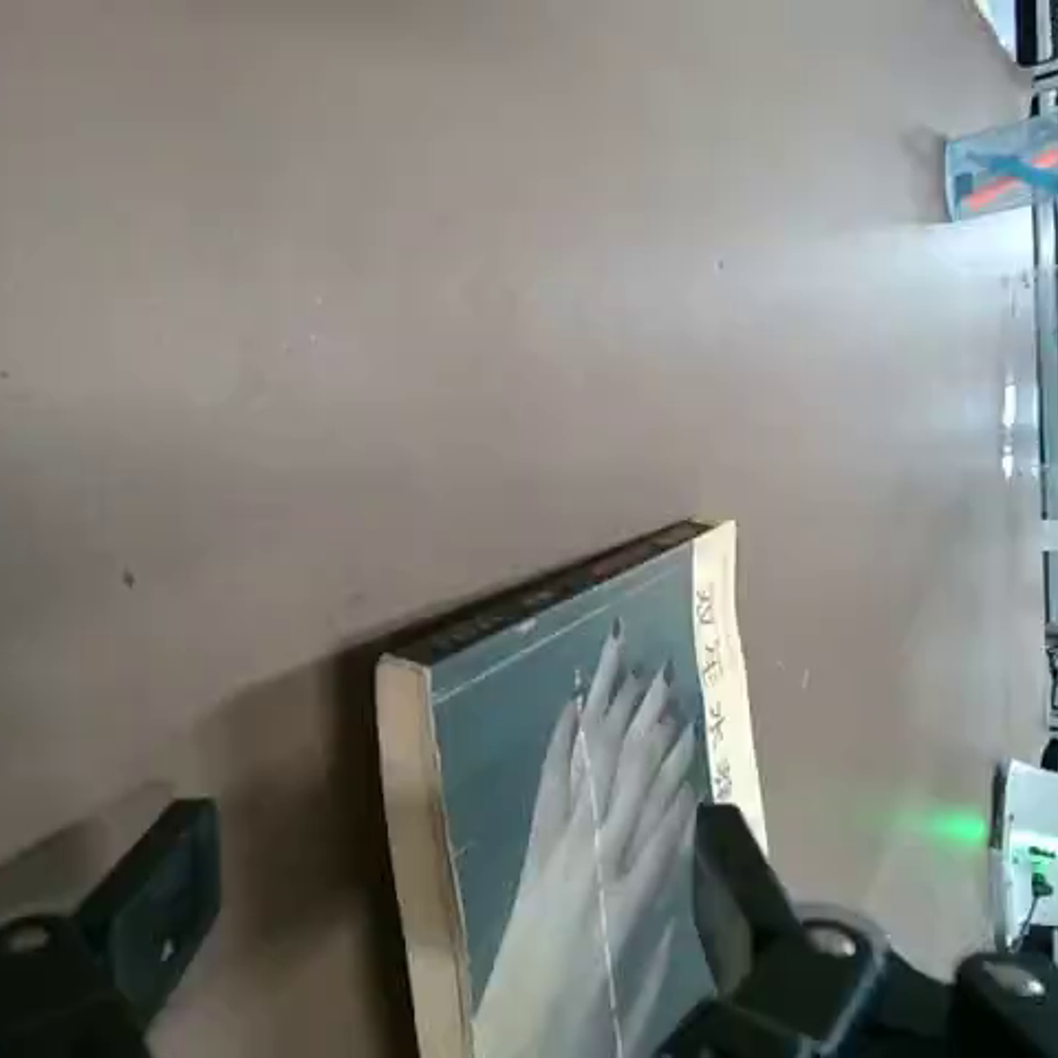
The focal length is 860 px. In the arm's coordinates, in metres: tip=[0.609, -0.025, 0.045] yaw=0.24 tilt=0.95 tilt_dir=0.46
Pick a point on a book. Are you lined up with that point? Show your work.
Book: pixel (563, 721)
Spot straight below the gripper: (299, 783)
Offset right in the picture ≈ 0.061 m
Offset up in the picture ≈ 0.008 m
Picture right, in the arm's axes = (cos(yaw), sin(yaw)) = (cos(0.24), sin(0.24)) = (0.971, 0.238)
Picture up, in the arm's axes = (-sin(yaw), cos(yaw)) = (-0.238, 0.971)
Move = offset right · picture right + offset up · picture up = 0.061 · (0.971, 0.238) + 0.008 · (-0.238, 0.971) = (0.057, 0.022) m
Target = tip + move = (0.609, -0.025) + (0.057, 0.022) = (0.666, -0.003) m
Length of the move = √(0.057² + 0.022²) = 0.061 m
Lined up (within 0.02 m)? 0.061 ≥ 0.02, so no
